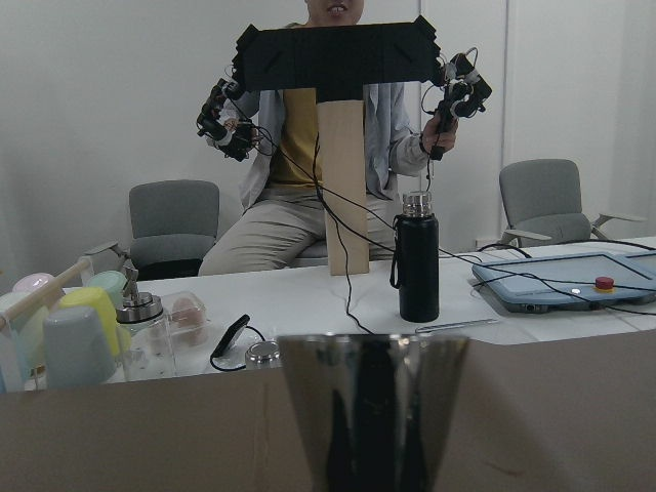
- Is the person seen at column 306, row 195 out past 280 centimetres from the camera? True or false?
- False
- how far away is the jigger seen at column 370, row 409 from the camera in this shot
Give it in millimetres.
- 185 millimetres
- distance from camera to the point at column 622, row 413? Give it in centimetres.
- 39.7 centimetres
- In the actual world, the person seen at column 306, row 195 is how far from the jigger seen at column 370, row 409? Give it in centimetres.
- 129.5 centimetres
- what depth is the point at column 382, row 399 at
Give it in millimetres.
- 186 millimetres
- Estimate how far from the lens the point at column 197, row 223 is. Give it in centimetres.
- 218.1 centimetres
